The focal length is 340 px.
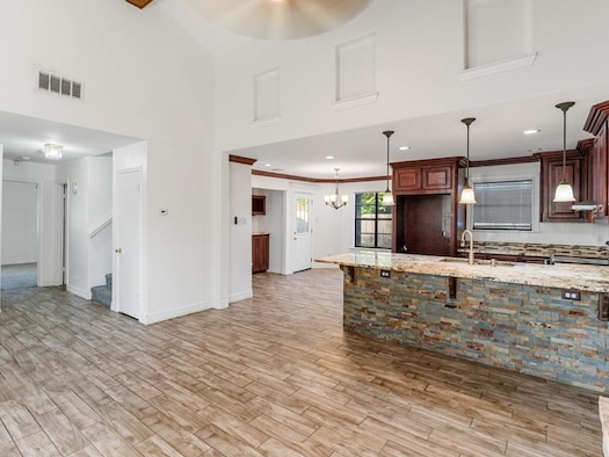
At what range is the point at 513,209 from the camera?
6.18 metres

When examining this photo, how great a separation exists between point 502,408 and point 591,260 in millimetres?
3513

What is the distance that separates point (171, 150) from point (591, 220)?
6025 millimetres

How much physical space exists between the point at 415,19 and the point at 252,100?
2355 millimetres

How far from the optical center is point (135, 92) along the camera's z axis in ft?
14.2

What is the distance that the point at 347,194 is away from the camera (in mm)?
9544

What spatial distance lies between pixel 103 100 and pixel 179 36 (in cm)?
155

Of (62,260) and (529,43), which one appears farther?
(62,260)

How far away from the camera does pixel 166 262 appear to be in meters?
4.76

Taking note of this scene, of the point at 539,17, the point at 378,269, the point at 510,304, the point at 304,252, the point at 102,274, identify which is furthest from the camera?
the point at 304,252

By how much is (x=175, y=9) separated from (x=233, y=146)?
196 cm

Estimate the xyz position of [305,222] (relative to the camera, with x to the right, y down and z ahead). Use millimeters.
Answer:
(2, -181, 9543)

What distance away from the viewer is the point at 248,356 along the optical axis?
11.7ft

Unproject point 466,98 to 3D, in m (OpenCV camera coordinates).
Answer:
(1.49, -1.21, 3.24)

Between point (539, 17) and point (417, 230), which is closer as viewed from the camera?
point (539, 17)

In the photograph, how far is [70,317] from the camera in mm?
4694

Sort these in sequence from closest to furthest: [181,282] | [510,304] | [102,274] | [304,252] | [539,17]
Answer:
1. [539,17]
2. [510,304]
3. [181,282]
4. [102,274]
5. [304,252]

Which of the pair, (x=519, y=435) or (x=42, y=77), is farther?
(x=42, y=77)

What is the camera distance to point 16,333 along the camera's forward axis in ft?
13.1

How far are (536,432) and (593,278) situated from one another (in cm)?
139

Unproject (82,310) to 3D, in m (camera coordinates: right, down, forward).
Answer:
(-3.44, 1.26, 5.05)

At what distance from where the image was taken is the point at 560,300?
10.6 feet

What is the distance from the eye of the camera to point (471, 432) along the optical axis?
2418mm
